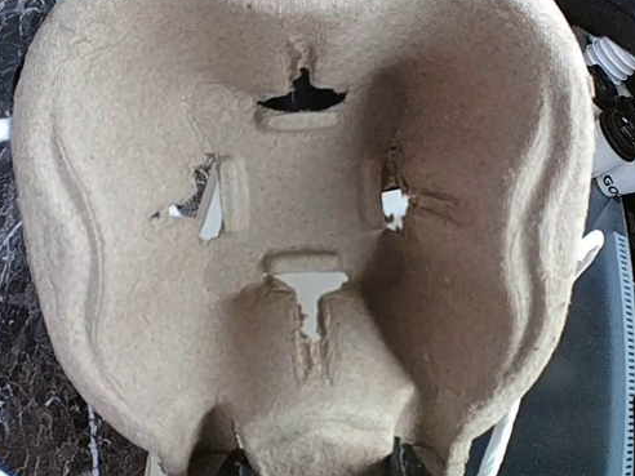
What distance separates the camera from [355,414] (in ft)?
0.289

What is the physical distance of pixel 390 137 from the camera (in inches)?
4.39

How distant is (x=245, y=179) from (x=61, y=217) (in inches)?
2.13

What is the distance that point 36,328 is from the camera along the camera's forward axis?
341mm

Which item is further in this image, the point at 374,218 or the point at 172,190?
the point at 374,218

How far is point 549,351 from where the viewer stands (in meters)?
0.080

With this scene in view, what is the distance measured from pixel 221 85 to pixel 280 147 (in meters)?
0.024

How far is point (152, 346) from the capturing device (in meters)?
0.089

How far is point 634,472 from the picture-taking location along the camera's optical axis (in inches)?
18.88

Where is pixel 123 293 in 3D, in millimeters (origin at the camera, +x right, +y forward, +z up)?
(-38, 81, -11)

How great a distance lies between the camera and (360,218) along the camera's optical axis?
0.121 m

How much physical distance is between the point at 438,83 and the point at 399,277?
0.051 m

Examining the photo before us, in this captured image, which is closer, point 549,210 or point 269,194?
point 549,210

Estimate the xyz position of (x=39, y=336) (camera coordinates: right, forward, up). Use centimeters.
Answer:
(-25.1, 33.9, -9.0)

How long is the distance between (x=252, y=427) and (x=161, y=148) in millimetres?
63

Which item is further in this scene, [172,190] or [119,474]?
[119,474]

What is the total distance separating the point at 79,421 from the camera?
326mm

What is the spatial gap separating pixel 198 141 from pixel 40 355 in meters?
0.342

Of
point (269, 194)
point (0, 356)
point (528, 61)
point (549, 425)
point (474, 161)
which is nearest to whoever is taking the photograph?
point (528, 61)

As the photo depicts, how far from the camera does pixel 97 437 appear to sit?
32.6 centimetres

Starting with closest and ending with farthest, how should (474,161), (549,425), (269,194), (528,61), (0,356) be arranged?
(528,61), (474,161), (269,194), (0,356), (549,425)

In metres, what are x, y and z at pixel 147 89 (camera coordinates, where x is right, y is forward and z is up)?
(-0.034, 0.081, 0.030)

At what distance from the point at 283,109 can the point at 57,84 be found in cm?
5.7
